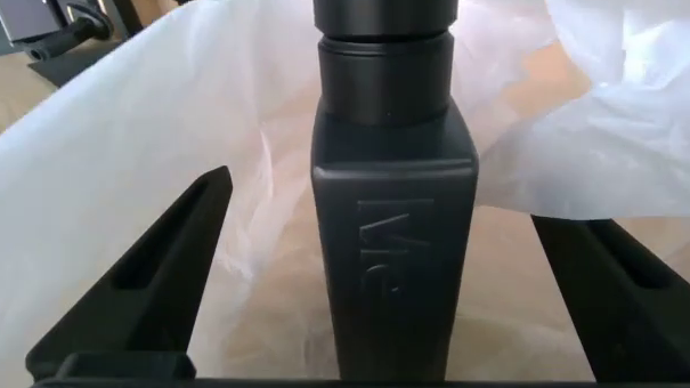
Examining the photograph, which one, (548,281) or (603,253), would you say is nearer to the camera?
(603,253)

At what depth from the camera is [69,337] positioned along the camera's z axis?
65 millimetres

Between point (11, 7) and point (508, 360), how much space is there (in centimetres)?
118.3

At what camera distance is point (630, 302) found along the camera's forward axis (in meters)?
0.072

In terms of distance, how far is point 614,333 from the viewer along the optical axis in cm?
7.7

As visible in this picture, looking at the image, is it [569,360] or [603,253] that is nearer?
[603,253]

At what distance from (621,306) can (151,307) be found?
94 millimetres

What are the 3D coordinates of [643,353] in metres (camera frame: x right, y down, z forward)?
(0.057, 0.030, 0.069)

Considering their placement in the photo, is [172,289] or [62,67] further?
[62,67]

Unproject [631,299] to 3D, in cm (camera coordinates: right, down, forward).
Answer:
(5.7, 2.1, 7.2)

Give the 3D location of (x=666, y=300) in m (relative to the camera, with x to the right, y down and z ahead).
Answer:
(0.063, 0.021, 0.071)

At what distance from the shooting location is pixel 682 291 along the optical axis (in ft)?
0.237

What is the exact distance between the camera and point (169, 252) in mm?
86

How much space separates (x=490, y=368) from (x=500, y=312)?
23mm

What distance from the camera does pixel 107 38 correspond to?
0.659 meters

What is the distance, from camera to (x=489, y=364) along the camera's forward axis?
0.141 meters

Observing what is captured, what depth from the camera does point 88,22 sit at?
2.090 feet

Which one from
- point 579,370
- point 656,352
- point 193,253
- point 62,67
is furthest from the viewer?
point 62,67

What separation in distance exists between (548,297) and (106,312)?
15.7 cm

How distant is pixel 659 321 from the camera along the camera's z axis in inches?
2.64

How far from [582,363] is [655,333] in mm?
90

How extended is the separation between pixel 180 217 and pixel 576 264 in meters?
0.101

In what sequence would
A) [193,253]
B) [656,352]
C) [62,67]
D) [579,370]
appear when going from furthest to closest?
1. [62,67]
2. [579,370]
3. [193,253]
4. [656,352]
